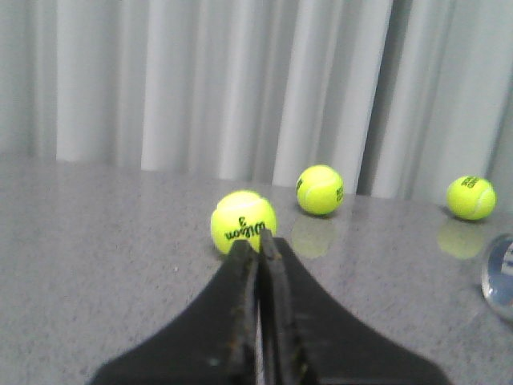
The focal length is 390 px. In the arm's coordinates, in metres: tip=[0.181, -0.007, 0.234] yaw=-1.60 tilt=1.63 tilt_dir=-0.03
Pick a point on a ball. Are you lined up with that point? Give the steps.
Ball: at (319, 186)
Where the gripper would land if it went straight down: below the image
Error right in the image ~ 0.099 m
Error up in the image ~ 0.389 m
Image right, in the arm's axes = (cos(yaw), sin(yaw)) = (cos(-1.60), sin(-1.60)) = (-0.029, -1.000)
Image up, in the arm's axes = (-sin(yaw), cos(yaw)) = (1.000, -0.029)
Move = error right * image right + error up * image up = 0.099 * (-0.029, -1.000) + 0.389 * (1.000, -0.029) = (0.386, -0.110) m
New position = tip + move = (0.181, -0.007) + (0.386, -0.110) = (0.567, -0.117) m
Distance to move = sqrt(0.386**2 + (-0.110)**2) = 0.401 m
Lined up (within 0.02 m)? 0.401 >= 0.02, so no
